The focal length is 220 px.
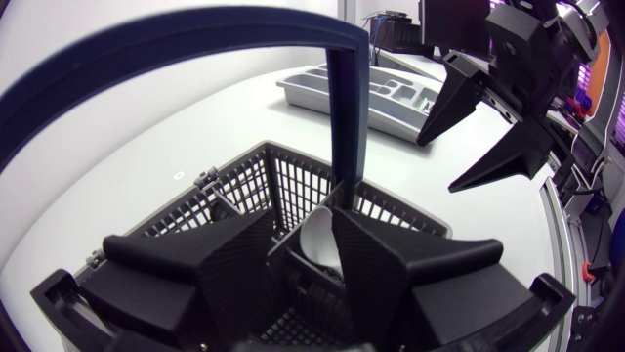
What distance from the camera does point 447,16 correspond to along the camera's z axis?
81.8cm

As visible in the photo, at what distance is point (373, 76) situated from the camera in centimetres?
60.4

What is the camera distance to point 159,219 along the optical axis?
130 millimetres

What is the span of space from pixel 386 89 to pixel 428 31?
0.766 meters

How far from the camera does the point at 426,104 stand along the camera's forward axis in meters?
0.504

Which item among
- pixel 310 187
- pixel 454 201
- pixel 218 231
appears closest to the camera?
pixel 218 231

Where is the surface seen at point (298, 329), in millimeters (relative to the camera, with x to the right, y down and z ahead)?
(-4, 149, 154)

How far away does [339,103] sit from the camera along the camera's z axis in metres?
0.112

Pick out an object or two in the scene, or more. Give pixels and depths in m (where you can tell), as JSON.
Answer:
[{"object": "blue handle", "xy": [348, 108], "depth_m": 0.110}, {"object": "organizer", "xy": [304, 93], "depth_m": 0.457}, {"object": "white utensil", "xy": [320, 242]}]

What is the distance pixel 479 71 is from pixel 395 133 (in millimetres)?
248

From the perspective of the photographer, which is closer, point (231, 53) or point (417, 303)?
point (417, 303)

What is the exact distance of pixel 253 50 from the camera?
0.718 m

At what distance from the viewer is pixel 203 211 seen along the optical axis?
15.9cm

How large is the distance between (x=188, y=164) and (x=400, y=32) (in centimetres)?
126.2

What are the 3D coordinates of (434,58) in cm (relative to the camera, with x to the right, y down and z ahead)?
(78.5, -60.9, 106.1)

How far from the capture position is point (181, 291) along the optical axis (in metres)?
0.033

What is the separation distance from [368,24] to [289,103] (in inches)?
43.29

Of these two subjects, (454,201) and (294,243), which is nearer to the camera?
(294,243)
